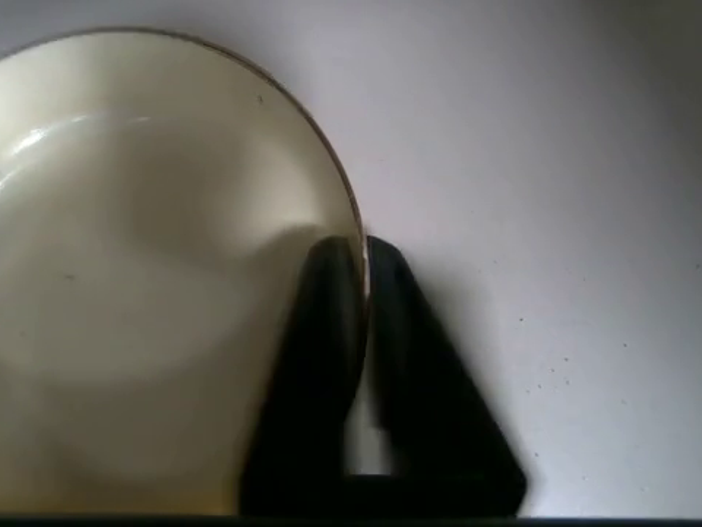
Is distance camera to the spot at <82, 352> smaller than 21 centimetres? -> Yes.
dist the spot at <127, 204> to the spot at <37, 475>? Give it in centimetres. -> ~8.5 centimetres.
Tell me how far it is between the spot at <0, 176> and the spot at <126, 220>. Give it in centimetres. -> ~4.6 centimetres.
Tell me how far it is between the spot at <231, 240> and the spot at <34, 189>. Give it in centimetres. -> ~6.9 centimetres.
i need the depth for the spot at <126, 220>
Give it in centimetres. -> ~14.8 centimetres.
